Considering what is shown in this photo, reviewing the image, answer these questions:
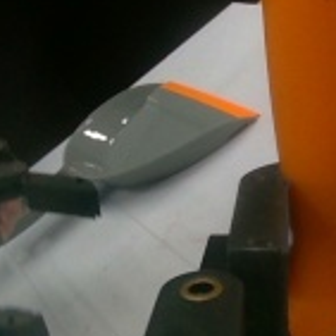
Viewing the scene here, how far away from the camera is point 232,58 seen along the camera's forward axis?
56.3 centimetres

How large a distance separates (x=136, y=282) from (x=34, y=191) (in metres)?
0.115

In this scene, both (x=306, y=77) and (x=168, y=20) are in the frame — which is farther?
(x=168, y=20)

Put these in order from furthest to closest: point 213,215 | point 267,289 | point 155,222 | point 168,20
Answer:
1. point 168,20
2. point 155,222
3. point 213,215
4. point 267,289

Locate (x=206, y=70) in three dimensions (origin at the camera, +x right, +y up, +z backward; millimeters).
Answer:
(43, 107, -578)

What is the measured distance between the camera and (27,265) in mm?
486

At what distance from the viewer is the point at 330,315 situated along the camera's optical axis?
93 millimetres

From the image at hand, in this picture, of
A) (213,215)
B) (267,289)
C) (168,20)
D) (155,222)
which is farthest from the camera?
(168,20)

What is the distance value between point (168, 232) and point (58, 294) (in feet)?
0.326

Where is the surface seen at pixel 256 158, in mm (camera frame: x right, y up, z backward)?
(71, 8, -415)

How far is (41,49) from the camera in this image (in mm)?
743

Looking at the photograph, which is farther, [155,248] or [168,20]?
[168,20]

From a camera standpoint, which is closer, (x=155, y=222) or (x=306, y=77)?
(x=306, y=77)

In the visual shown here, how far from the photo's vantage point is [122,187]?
1.617 ft

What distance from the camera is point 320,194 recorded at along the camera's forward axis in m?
0.086

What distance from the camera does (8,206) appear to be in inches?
12.26

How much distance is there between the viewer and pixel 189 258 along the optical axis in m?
0.374

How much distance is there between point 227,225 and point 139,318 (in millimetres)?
87

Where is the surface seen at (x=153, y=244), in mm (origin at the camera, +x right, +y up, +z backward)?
(-9, -59, -410)

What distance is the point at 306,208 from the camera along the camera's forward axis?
8.8 centimetres

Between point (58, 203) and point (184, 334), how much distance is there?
0.851 ft

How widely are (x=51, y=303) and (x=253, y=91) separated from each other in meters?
0.254

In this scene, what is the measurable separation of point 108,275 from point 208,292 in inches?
13.80
